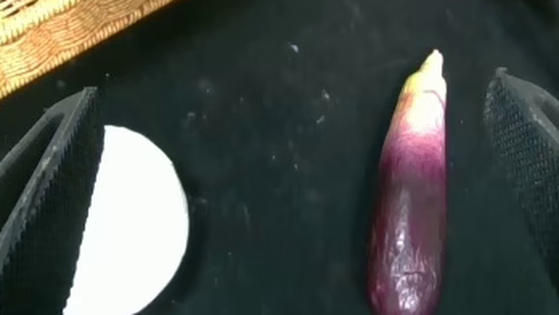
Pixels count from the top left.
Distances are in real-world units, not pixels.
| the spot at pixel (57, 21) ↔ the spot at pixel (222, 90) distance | 10.4 centimeters |
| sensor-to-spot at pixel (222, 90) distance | 31.4 centimeters |
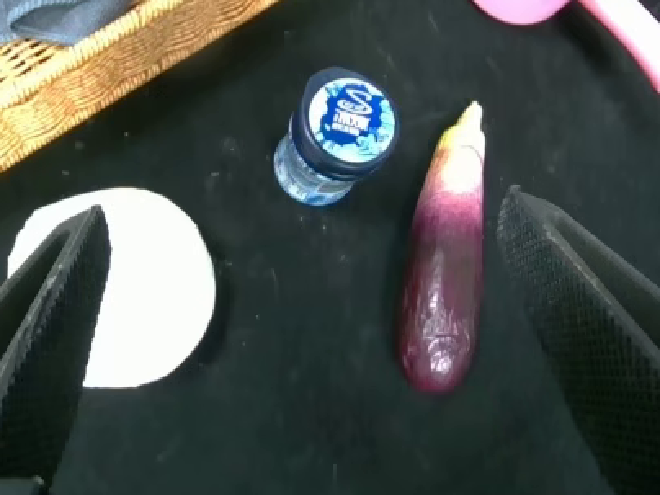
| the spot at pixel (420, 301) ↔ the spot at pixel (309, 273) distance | 6.3 centimeters |
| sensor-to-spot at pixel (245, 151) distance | 30.2 centimeters |
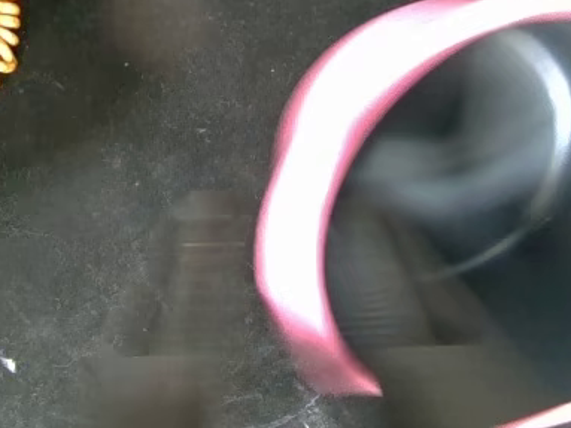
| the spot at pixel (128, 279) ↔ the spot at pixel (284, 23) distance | 8.0 centimeters |
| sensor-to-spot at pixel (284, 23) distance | 12.0 centimeters |
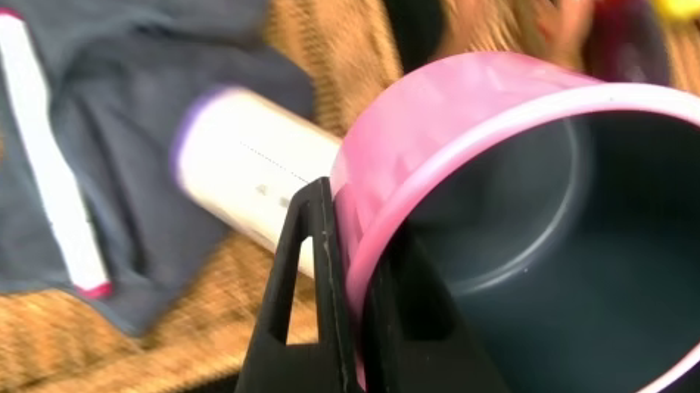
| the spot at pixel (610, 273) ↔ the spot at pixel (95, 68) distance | 22.0 centimeters |
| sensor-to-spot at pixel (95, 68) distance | 21.1 centimeters |
